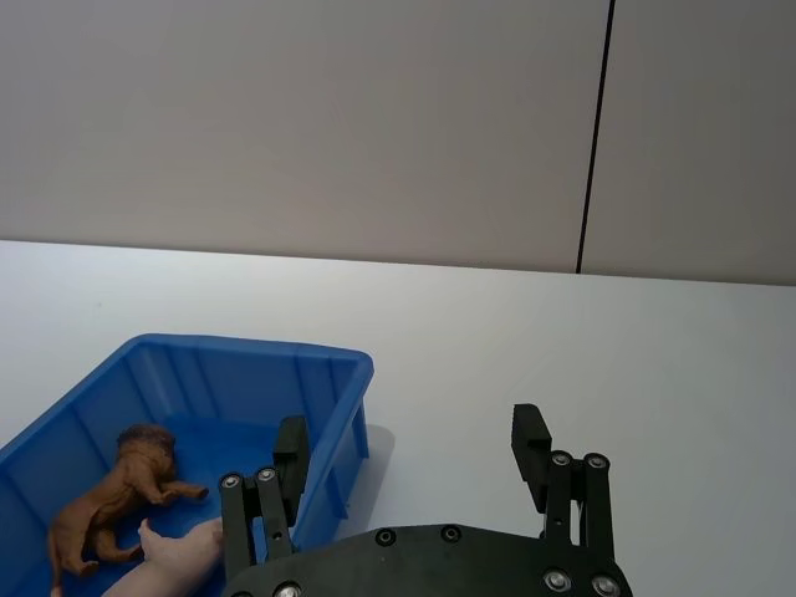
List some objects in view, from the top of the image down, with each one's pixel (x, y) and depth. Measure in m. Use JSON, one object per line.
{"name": "blue plastic bin", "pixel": [224, 402], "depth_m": 0.346}
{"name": "brown lion figurine", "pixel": [143, 472], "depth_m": 0.280}
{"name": "pink pig figurine", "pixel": [172, 567], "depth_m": 0.240}

